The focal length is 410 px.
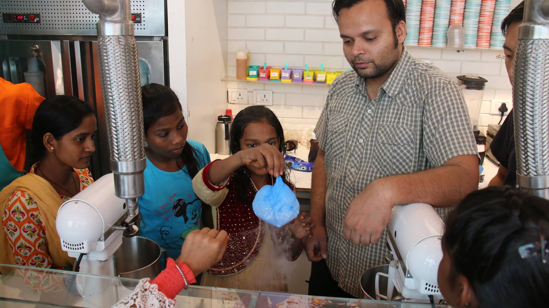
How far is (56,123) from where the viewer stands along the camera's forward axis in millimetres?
1743

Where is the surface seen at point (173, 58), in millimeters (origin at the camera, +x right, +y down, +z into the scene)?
(-664, -630, 2713)

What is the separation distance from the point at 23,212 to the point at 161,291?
2.88 feet

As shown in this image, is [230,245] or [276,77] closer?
[230,245]

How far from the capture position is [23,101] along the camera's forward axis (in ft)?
6.42

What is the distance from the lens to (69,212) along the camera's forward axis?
3.44ft

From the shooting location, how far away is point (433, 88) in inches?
58.4

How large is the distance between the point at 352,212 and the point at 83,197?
717 mm

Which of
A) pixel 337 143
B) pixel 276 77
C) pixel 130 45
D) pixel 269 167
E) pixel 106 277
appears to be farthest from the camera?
pixel 276 77

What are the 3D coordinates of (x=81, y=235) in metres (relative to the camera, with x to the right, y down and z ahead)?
(-0.49, 0.21, 1.05)

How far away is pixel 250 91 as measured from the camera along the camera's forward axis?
3674 millimetres

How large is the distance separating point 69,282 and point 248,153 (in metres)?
0.69

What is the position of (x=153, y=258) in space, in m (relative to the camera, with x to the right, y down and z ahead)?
(-0.39, 0.34, 1.34)

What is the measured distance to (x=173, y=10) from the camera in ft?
8.67

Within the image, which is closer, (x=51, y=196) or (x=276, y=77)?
(x=51, y=196)

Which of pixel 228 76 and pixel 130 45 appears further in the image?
pixel 228 76

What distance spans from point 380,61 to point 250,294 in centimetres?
98

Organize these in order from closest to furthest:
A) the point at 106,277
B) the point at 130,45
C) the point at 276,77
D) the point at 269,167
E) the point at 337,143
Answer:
the point at 130,45
the point at 106,277
the point at 269,167
the point at 337,143
the point at 276,77

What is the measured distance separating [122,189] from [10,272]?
0.56m

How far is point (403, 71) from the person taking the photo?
1.58 metres

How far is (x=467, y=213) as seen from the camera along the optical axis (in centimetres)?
73

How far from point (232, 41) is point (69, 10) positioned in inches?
51.2

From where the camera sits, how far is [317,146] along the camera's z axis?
3.04m
